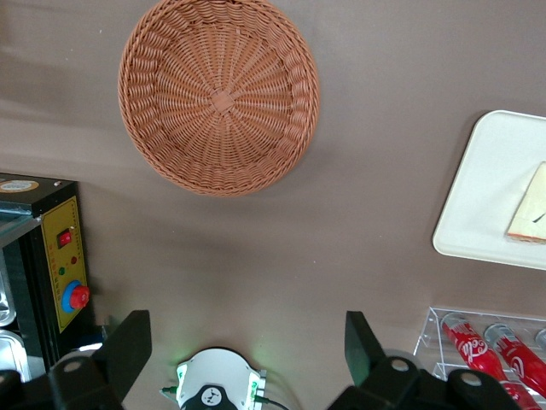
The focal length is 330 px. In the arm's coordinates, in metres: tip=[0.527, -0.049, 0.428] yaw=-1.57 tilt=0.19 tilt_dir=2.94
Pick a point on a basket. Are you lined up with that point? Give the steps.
Basket: pixel (218, 84)
Where the gripper would land: (275, 156)
Error right in the picture ≈ -0.088 m
Error up in the picture ≈ 0.111 m
Picture right, in the arm's axes = (cos(yaw), sin(yaw)) = (cos(-1.57), sin(-1.57)) = (0.001, -1.000)
Picture up, in the arm's axes = (-sin(yaw), cos(yaw)) = (1.000, 0.001)
Move = error right × picture right + error up × picture up = -0.088 × (0.001, -1.000) + 0.111 × (1.000, 0.001) = (0.111, 0.088) m
Target = tip + move = (0.527, -0.049) + (0.111, 0.088) = (0.638, 0.039) m
Distance to move = √(0.111² + 0.088²) = 0.142 m
Lined up (within 0.02 m)? 0.142 ≥ 0.02, so no
